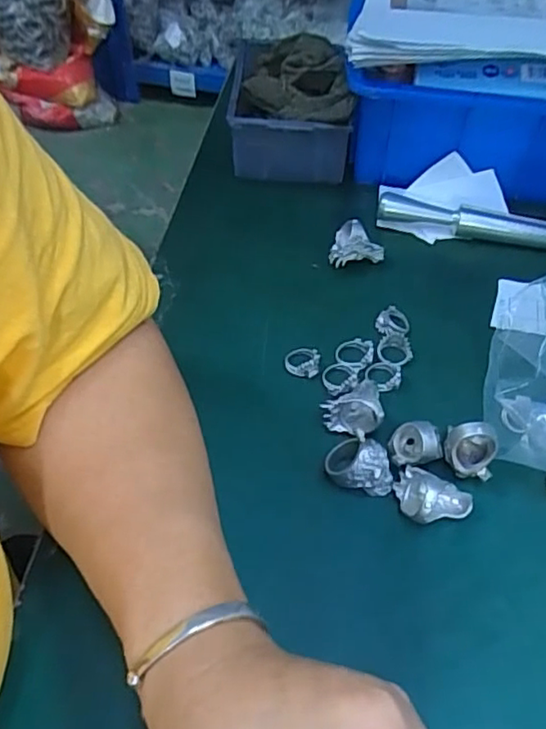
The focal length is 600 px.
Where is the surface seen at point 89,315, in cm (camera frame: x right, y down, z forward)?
(-7.0, -1.8, 23.9)

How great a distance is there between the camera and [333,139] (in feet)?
1.536

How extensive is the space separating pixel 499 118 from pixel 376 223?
11.6 cm

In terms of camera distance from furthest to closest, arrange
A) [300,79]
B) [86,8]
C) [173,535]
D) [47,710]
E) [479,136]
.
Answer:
[86,8] → [300,79] → [479,136] → [47,710] → [173,535]

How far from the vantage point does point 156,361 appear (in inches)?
11.38

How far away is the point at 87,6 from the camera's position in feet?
7.417

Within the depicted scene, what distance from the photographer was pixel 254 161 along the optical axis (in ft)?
1.626

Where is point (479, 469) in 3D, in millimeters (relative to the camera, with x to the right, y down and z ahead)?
(111, 57, 309)

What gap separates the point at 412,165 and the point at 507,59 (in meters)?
0.095

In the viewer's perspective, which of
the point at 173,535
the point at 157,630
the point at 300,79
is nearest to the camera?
the point at 157,630

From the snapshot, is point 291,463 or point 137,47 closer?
point 291,463

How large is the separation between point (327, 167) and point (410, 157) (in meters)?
0.067

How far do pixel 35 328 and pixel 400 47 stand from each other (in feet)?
1.086

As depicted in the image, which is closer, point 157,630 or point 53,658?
point 157,630

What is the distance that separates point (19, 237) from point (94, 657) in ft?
0.589

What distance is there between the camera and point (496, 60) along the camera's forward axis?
0.416 metres

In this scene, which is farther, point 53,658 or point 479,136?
point 479,136

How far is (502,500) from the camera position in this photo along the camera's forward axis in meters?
0.312

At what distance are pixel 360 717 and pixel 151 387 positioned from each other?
0.547 feet

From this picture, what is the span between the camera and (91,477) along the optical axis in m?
0.242

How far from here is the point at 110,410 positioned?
0.849 feet

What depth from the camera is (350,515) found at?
12.01 inches

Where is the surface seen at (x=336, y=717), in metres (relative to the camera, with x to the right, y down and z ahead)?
(0.018, 0.098, 0.159)
